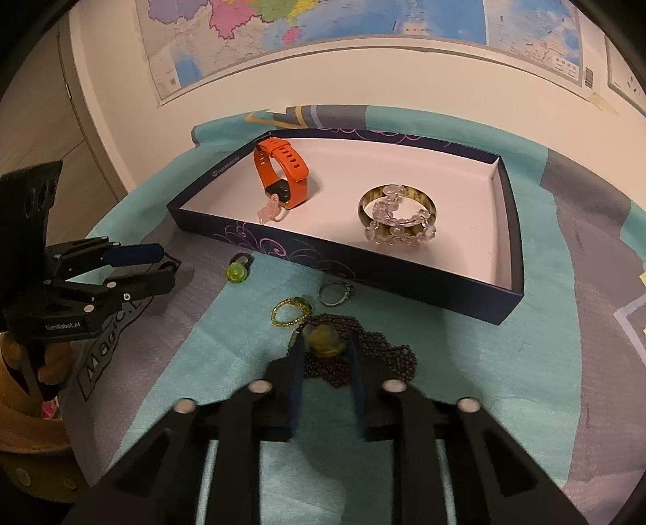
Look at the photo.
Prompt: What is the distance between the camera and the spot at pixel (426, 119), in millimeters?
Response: 254 millimeters

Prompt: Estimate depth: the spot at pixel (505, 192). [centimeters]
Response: 16.2 centimeters

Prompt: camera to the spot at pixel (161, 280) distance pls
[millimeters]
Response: 149 millimeters

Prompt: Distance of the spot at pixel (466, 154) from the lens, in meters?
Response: 0.206 meters

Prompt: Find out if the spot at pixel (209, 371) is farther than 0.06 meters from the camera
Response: yes

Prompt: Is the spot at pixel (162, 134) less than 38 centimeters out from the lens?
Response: no

